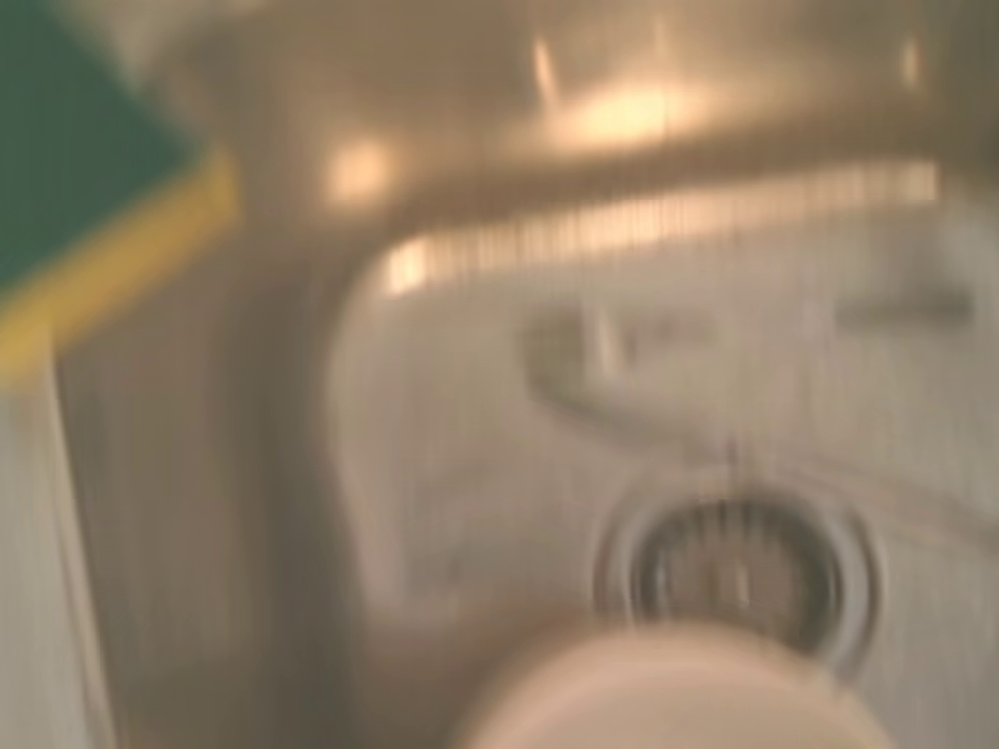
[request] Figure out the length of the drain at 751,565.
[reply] About 8.6 cm.
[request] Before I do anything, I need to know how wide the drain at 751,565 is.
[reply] About 5.3 cm.
